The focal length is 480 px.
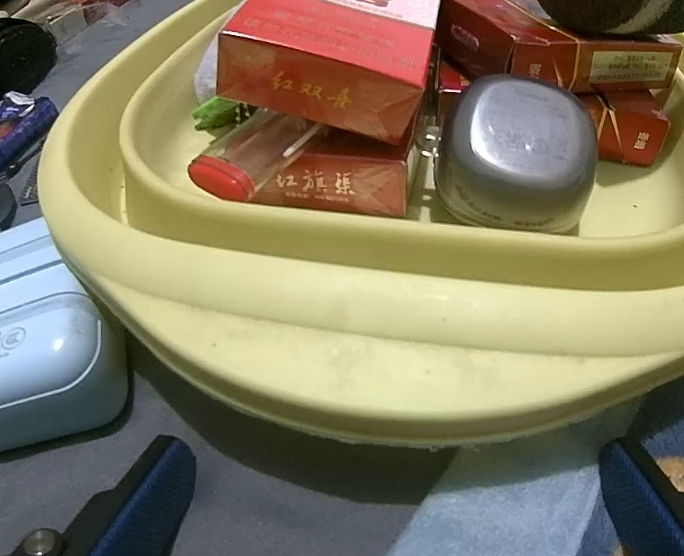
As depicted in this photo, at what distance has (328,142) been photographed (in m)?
0.138

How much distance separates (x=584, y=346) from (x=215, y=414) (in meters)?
0.095

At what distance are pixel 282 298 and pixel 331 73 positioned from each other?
6.6 centimetres

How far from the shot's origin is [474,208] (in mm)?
127

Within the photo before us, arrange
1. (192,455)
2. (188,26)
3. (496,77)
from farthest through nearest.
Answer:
1. (188,26)
2. (496,77)
3. (192,455)

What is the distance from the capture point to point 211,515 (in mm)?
107

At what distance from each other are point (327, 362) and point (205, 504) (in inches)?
2.26

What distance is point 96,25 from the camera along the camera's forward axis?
1.009 feet

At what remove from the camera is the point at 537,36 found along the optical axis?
138 mm

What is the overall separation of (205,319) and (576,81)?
5.72 inches

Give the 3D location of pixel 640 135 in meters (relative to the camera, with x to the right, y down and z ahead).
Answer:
(0.113, -0.058, 0.155)

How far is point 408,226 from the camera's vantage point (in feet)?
0.349

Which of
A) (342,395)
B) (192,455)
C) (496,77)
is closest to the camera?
(342,395)

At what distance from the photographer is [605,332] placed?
0.255 ft

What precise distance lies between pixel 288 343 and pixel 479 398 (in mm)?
35

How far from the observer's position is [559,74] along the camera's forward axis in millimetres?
145

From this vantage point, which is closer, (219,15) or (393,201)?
(393,201)

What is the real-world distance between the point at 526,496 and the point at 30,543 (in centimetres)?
10.7

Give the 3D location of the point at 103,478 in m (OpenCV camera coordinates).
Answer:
(-0.068, 0.053, 0.114)

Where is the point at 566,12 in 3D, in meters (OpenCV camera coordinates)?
(0.076, -0.097, 0.140)

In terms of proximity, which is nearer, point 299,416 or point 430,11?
point 299,416

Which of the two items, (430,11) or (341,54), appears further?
(430,11)

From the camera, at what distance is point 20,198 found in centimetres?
18.5
